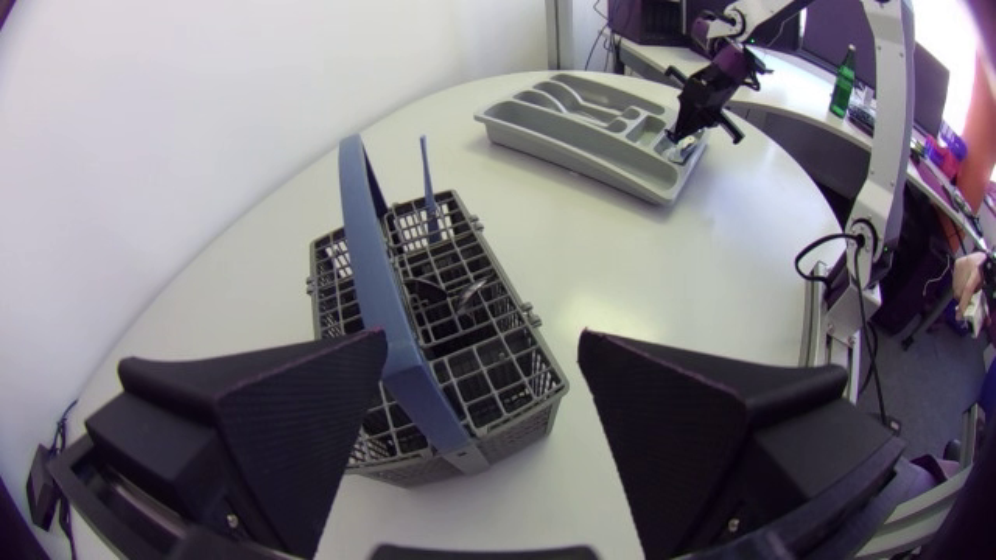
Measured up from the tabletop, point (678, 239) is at 0 mm.
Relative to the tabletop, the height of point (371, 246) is 217 mm.
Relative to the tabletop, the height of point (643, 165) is 18 mm.
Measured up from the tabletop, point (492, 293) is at 115 mm.
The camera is 316 mm above the tabletop.
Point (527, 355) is 118 mm above the tabletop.
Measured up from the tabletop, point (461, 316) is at 122 mm.
